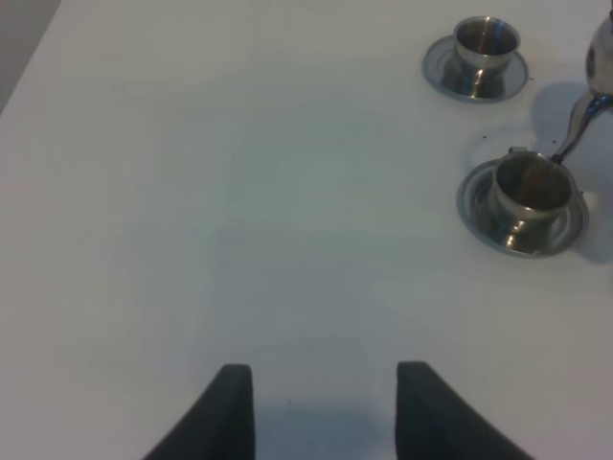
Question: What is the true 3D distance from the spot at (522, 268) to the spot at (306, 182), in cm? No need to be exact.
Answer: 15 centimetres.

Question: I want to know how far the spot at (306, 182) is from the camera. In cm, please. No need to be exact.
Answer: 38 centimetres.

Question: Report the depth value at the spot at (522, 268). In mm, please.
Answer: 350 millimetres.

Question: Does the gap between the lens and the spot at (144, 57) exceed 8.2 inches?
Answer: Yep.

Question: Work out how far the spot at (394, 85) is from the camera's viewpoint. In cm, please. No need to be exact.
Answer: 44 centimetres.

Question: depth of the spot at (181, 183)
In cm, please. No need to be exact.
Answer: 38 centimetres.

